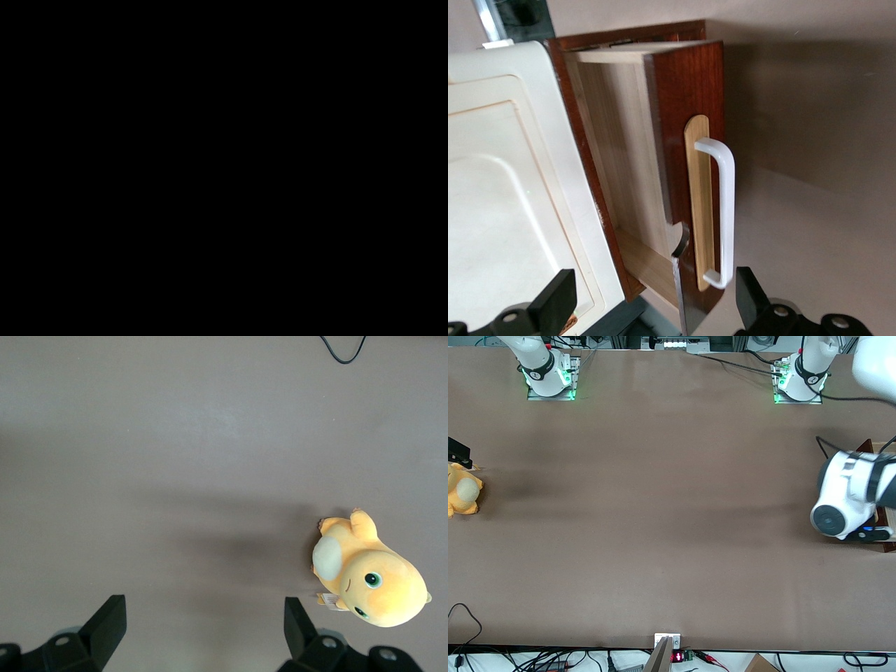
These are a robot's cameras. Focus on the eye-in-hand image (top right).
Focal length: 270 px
In this image, the depth of the surface at x=778, y=282 is roughly 45.2 centimetres.
Measured from the camera, the farther of the surface at x=564, y=264 and the drawer @ x=682, y=139 is the surface at x=564, y=264.
Relative to the camera, the white handle @ x=724, y=210 sits at a depth of 23.6 centimetres.
